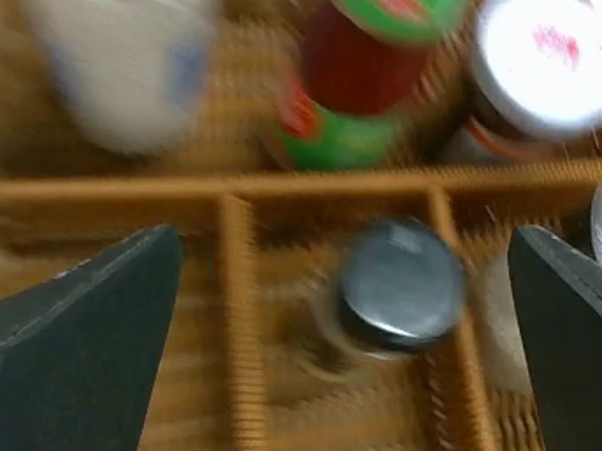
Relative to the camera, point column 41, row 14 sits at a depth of 22.5 cm.
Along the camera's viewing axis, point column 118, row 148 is 30.4 cm out.
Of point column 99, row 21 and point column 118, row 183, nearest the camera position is point column 99, row 21.
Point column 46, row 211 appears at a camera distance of 26.0 cm.
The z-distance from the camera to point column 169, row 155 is 32.0 cm.
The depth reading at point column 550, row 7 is 26.5 cm.
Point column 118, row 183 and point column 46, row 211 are 2.9 cm apart.
